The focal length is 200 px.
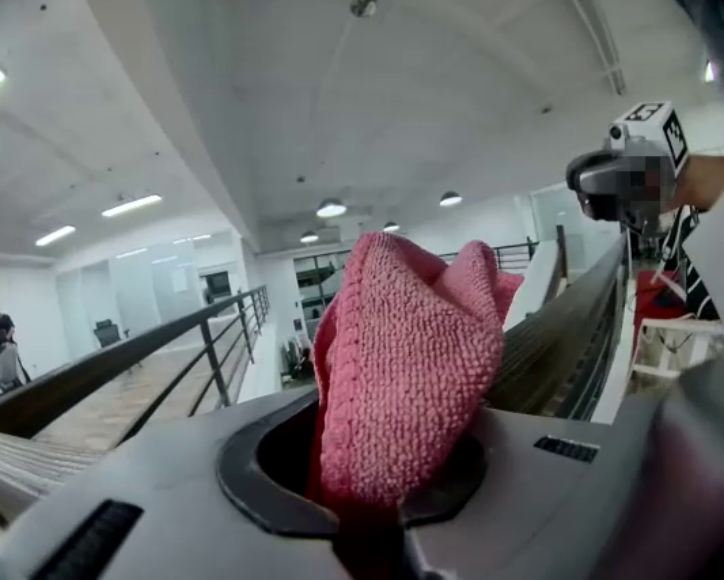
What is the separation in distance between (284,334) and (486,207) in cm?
816.5

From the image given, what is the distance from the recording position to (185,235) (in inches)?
140.32

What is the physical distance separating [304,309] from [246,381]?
20.579ft

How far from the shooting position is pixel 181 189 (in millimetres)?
3201

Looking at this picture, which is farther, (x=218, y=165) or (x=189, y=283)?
(x=189, y=283)

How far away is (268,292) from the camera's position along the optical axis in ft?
23.738

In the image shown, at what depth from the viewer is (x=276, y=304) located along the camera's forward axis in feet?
24.209

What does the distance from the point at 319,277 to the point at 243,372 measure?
6.505 meters

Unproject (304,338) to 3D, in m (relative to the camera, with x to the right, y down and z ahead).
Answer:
(-2.193, 1.918, 7.689)

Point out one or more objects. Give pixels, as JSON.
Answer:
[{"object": "cloth", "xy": [406, 360]}, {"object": "rail", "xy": [568, 332]}]

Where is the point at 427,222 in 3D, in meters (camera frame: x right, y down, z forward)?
(2.535, -2.601, 7.584)

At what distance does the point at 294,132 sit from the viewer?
298.8 cm

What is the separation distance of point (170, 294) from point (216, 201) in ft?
9.929

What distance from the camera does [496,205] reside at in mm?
5142

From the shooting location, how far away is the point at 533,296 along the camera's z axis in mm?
3093

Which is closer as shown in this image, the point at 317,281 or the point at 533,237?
the point at 533,237

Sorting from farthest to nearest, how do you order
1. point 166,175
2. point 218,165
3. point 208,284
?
point 208,284 → point 166,175 → point 218,165

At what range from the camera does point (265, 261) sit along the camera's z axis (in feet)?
23.479
